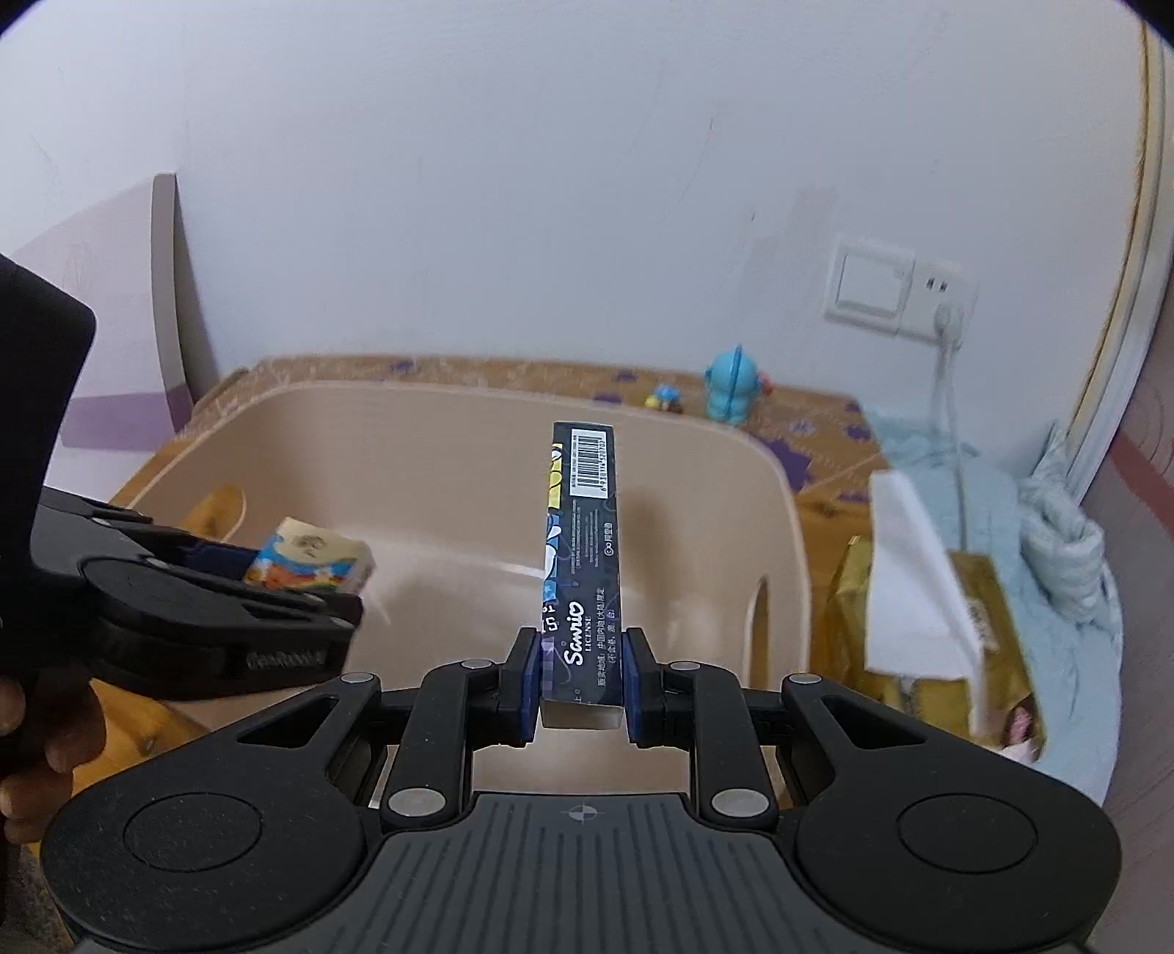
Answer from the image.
Estimate the true distance between the tissue box at (x=580, y=588) and the beige plastic bin at (x=438, y=475).

~19.0 cm

Grasp planning: width of the tissue box at (x=580, y=588)?

~1.9 cm

What's the distance to the beige plastic bin from the camera position?

~30.8 cm

